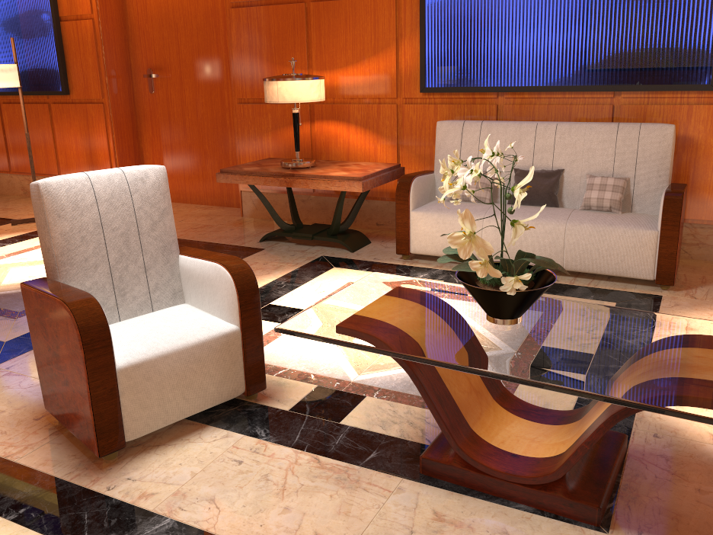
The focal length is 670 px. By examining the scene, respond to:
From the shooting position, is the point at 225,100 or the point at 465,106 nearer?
the point at 465,106

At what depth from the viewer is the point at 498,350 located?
82.4 inches

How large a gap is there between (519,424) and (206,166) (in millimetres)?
5064

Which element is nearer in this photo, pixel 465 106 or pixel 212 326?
pixel 212 326

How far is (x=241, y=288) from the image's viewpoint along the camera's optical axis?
269 cm

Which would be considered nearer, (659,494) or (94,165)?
(659,494)

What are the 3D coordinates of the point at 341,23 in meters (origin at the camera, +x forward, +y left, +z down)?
(5.29, 0.12, -1.93)

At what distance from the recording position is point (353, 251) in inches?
198

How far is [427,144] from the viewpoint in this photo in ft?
17.2

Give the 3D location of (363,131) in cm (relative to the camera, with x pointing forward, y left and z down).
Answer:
(545, -6, -110)

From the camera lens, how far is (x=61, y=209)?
8.47ft

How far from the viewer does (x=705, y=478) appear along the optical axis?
7.41ft

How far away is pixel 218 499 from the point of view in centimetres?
222

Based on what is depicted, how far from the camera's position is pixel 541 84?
468 centimetres

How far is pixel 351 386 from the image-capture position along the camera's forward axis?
296 cm

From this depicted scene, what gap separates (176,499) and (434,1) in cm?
394

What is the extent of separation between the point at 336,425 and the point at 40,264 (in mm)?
3287

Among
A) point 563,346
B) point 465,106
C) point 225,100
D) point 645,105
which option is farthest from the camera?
point 225,100

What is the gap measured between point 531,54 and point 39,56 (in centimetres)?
501

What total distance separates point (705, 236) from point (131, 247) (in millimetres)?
3739

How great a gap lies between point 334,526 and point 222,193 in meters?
5.10

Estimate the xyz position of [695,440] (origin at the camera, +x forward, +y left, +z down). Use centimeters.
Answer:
(248, -123, 63)

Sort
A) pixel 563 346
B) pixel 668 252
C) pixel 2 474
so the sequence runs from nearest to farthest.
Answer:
pixel 563 346 → pixel 2 474 → pixel 668 252
